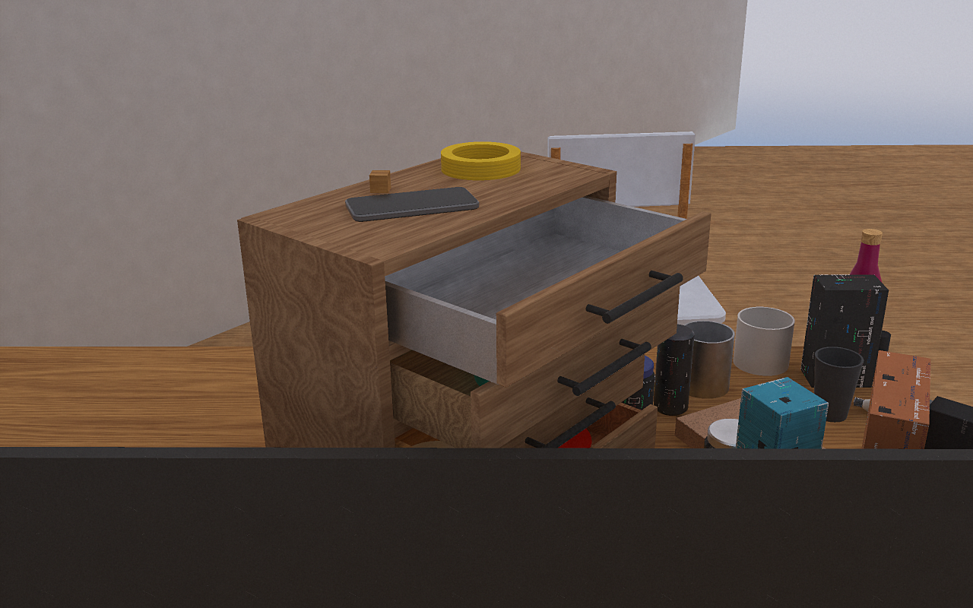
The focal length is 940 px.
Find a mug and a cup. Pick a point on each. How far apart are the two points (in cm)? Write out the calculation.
Mug: at (711, 359), depth ≈ 146.0 cm
Cup: at (837, 379), depth ≈ 138.2 cm
Offset in the image plane ≈ 16.8 cm
Depth offset = 146.0 - 138.2 = 7.8 cm
Total distance = sqrt(offset in the image plane^2 + depth offset^2) = sqrt(16.8^2 + 7.8^2) = 18.5 cm
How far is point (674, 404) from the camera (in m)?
1.430
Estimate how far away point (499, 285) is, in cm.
112.8
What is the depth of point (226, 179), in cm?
333.5
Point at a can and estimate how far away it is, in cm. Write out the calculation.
Location: (674, 372)
Edge pixels: (669, 415), (677, 326)
Size in the image = sqrt((677 - 669)^2 + (415 - 326)^2) = 89 px
True size ≈ 14.0 cm
Depth = focal length * true size / size in the image = 940 * 14.0 / 89 = 147.9 cm
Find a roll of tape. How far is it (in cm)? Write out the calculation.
Location: (480, 166)
Edge pixels: (441, 160), (520, 160)
Size in the image = 520 - 441 = 79 px
True size ≈ 10.2 cm
Depth = focal length * true size / size in the image = 940 * 10.2 / 79 = 121.4 cm
